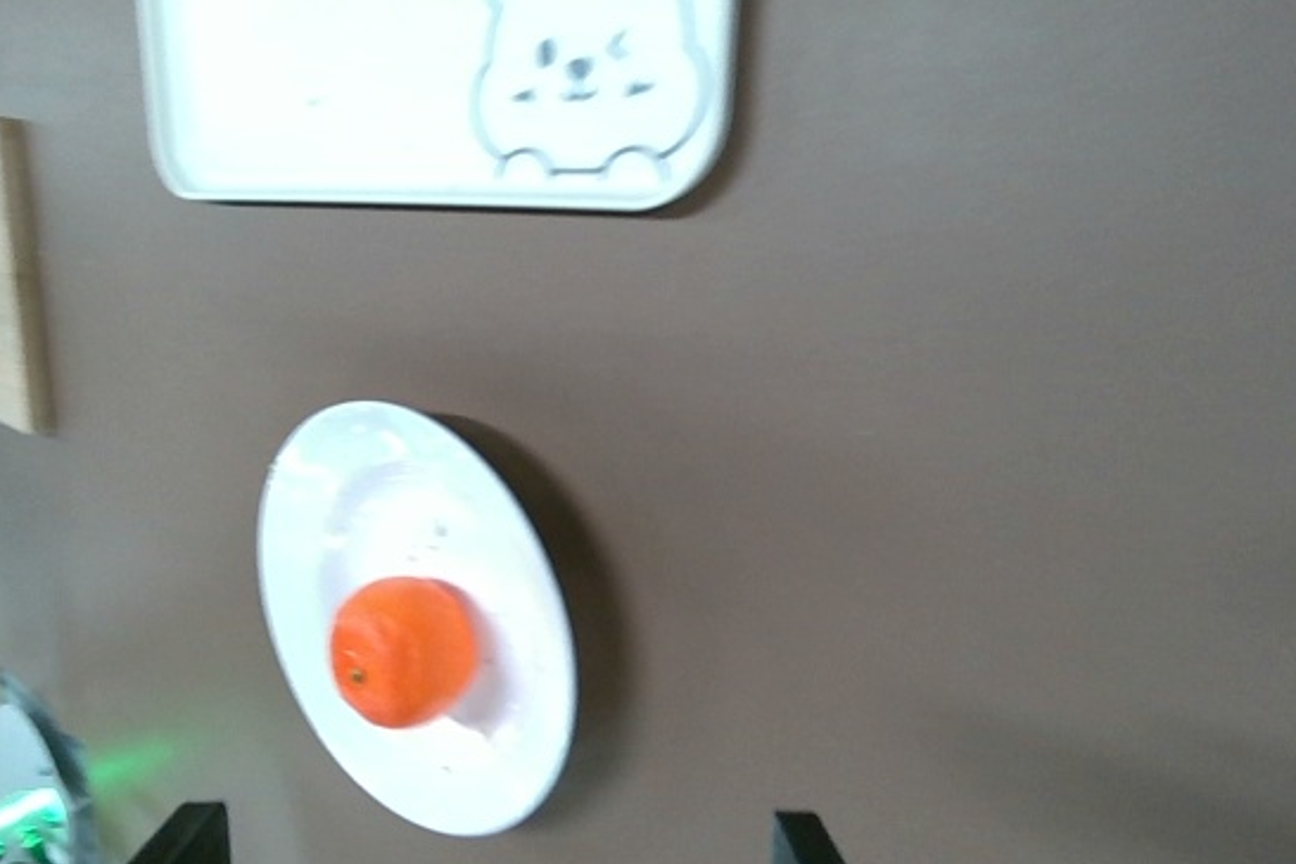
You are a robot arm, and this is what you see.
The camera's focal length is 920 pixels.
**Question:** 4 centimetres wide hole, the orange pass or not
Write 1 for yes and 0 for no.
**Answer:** 0

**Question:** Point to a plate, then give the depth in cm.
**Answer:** (516, 741), 44.7 centimetres

